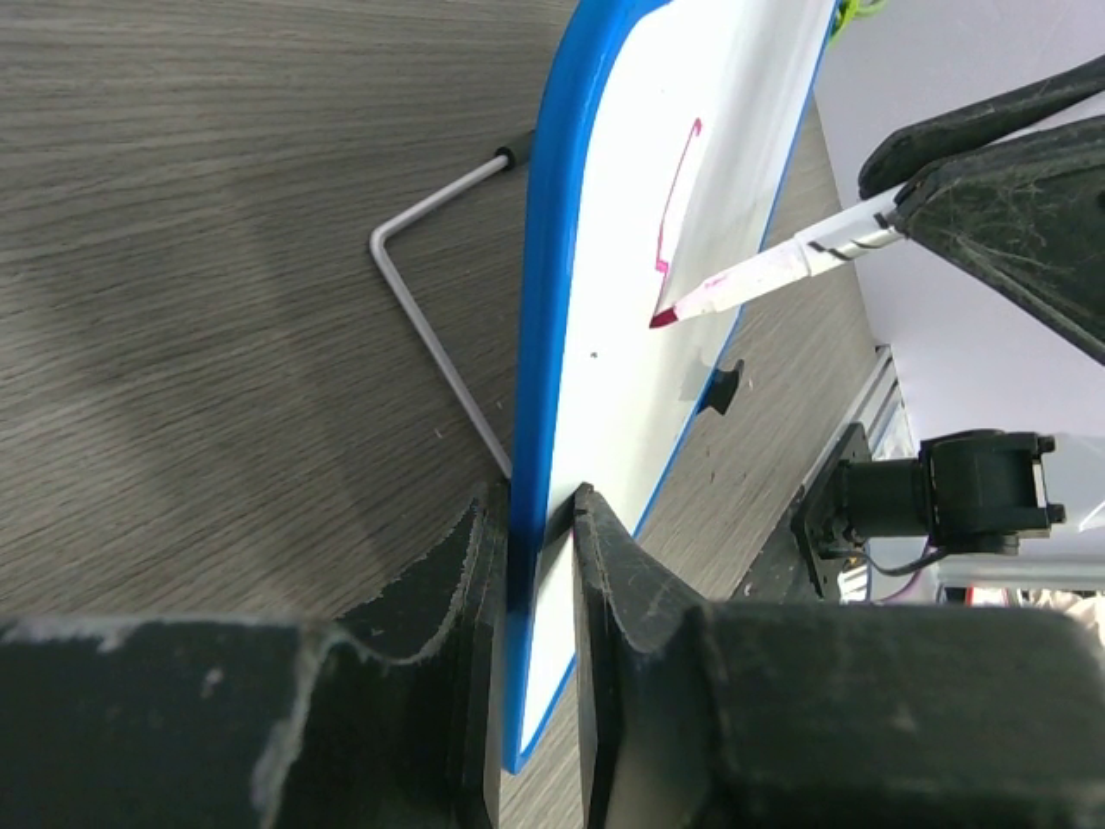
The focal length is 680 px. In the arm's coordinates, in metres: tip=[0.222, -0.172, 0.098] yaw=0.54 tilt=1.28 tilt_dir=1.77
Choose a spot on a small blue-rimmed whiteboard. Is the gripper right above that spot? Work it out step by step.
Small blue-rimmed whiteboard: pixel (674, 104)
Where the gripper would land: (326, 526)
Offset right in the image ≈ -0.023 m, after correcting for the viewing angle (in raw pixels, the point is right of the landing spot)
Offset up in the image ≈ 0.061 m
Image right, in the arm's axes = (cos(yaw), sin(yaw)) = (cos(0.54), sin(0.54)) = (0.858, 0.514)
Image up, in the arm's axes = (-sin(yaw), cos(yaw)) = (-0.514, 0.858)
Move = offset right × image right + offset up × image up = -0.023 × (0.858, 0.514) + 0.061 × (-0.514, 0.858) = (-0.051, 0.041) m
Target = tip + move = (0.222, -0.172) + (-0.051, 0.041) = (0.171, -0.131) m
Length of the move = √((-0.051)² + 0.041²) = 0.065 m
Lined up (within 0.02 m)? 0.065 ≥ 0.02, so no
